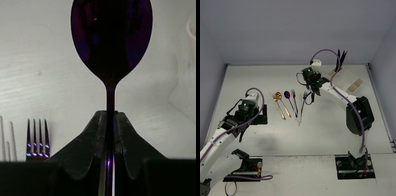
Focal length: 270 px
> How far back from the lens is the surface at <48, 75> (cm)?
28.8 centimeters
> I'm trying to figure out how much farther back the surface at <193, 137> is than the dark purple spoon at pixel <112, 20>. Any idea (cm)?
17.4 centimeters
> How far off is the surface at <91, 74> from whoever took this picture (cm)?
29.2 centimeters
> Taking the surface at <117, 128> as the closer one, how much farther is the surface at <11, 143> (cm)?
16.4 centimeters
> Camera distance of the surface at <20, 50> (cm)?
28.8 centimeters
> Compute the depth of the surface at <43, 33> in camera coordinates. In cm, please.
29.2 centimeters
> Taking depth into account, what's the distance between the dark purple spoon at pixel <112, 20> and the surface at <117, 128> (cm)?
4.9 centimeters
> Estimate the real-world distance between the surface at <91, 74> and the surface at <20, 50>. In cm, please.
8.1 centimeters
